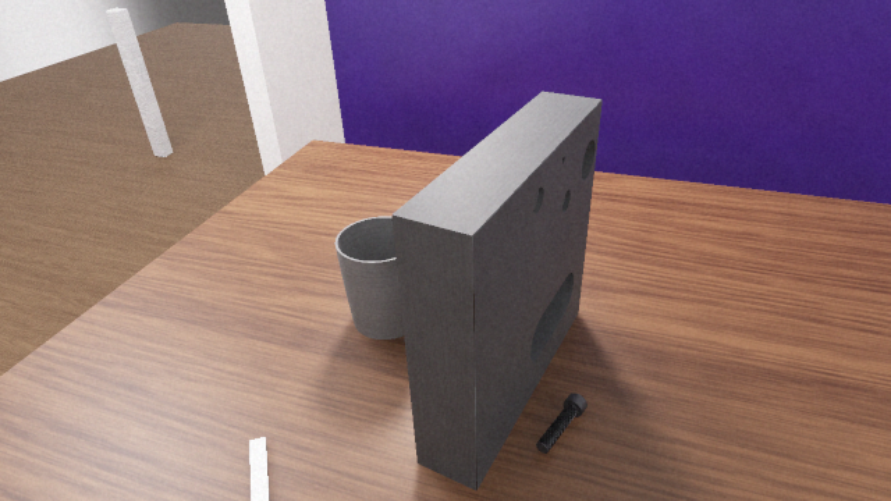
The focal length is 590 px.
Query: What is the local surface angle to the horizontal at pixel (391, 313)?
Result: 86 deg.
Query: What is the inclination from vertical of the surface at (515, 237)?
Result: 0 deg.
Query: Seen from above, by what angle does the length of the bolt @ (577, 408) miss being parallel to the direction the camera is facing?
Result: 40 deg.
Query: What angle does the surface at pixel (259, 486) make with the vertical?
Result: 90 deg.
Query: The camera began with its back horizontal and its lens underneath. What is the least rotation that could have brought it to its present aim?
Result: 56 deg.
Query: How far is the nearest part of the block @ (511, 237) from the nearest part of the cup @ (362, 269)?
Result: 7.2 centimetres.
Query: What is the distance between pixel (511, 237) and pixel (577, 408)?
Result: 17.3 centimetres.
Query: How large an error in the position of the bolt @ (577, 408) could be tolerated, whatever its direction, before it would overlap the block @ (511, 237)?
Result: 2.3 centimetres.
